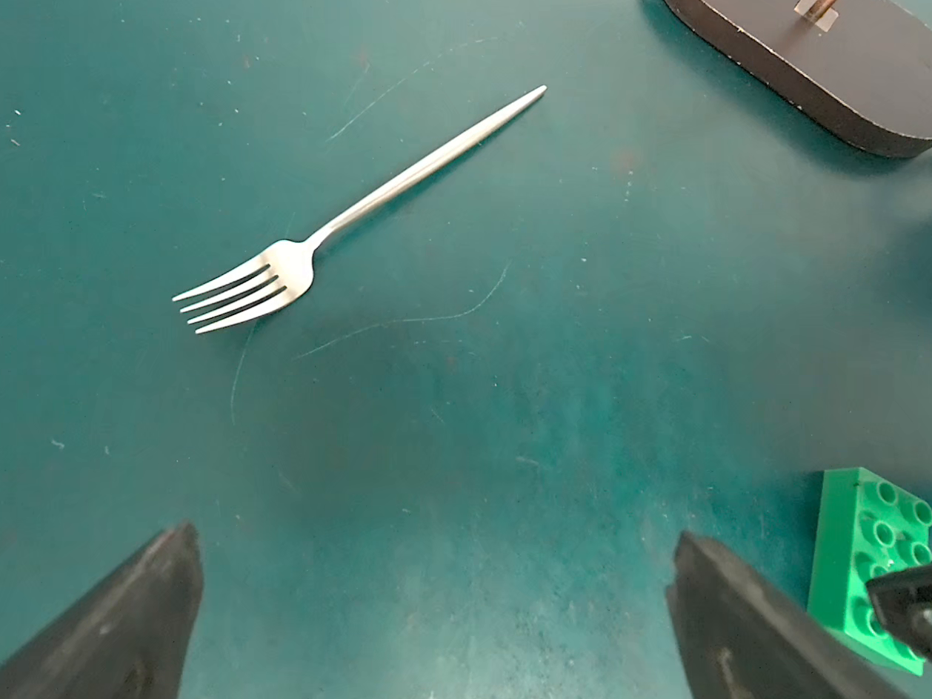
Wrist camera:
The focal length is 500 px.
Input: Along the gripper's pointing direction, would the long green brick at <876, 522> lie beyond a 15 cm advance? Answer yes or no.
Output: No
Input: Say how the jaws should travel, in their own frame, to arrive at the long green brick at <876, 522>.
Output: Right by 18.0 cm, then down by 8.5 cm, then forward by 7.8 cm
